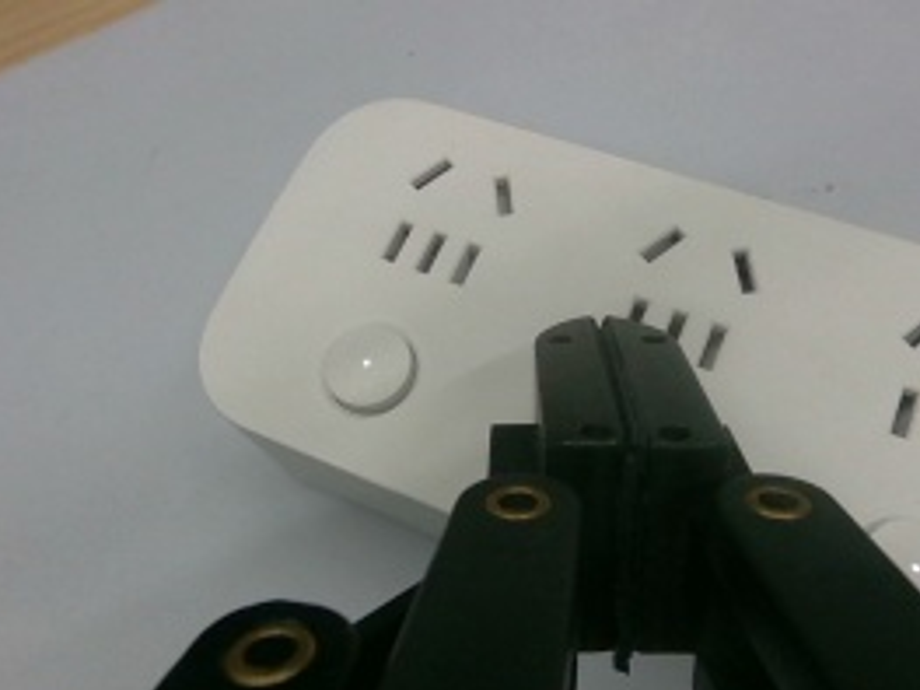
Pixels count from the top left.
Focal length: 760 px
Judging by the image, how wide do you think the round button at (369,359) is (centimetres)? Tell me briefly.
The round button at (369,359) measures 1.5 cm across.
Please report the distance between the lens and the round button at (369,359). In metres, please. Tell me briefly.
The distance between the lens and the round button at (369,359) is 0.124 m.
